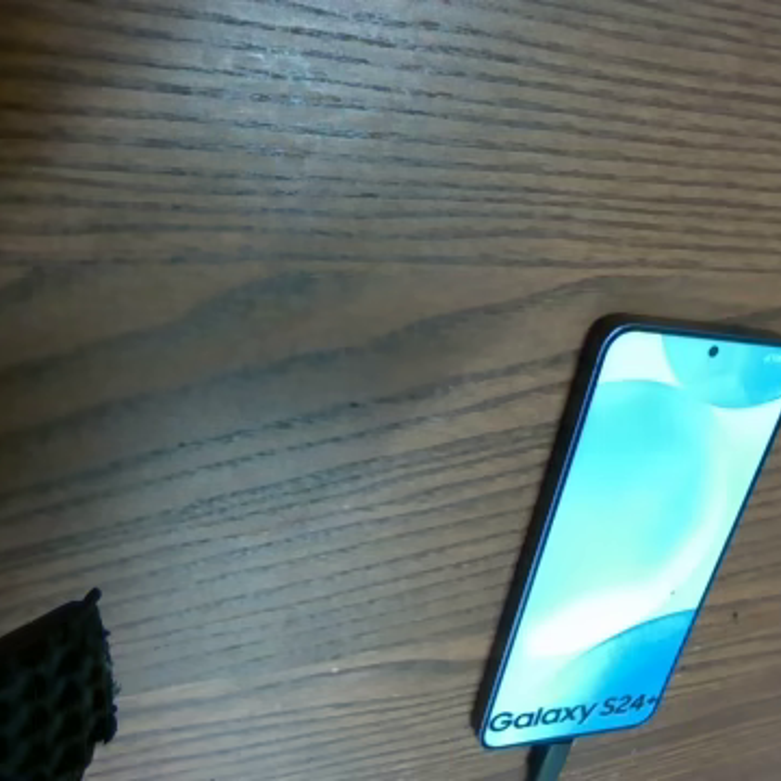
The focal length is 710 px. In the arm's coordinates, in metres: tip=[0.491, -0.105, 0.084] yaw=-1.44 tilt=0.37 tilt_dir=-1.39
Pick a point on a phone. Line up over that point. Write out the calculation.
Phone: at (682, 389)
Spot straight below the gripper: (314, 383)
Offset right in the image ≈ 0.104 m
Offset up in the image ≈ -0.014 m
Image right, in the arm's axes = (cos(yaw), sin(yaw)) = (cos(-1.44), sin(-1.44)) = (0.130, -0.991)
Image up, in the arm's axes = (-sin(yaw), cos(yaw)) = (0.991, 0.130)
Move = offset right * image right + offset up * image up = 0.104 * (0.130, -0.991) + (-0.014) * (0.991, 0.130) = (0.000, -0.105) m
Goal = tip + move = (0.491, -0.105) + (0.000, -0.105) = (0.491, -0.210) m
Distance to move = sqrt(0.000^2 + (-0.105)^2) = 0.105 m
Lined up before moving (within 0.02 m)? 0.105 >= 0.02, so no
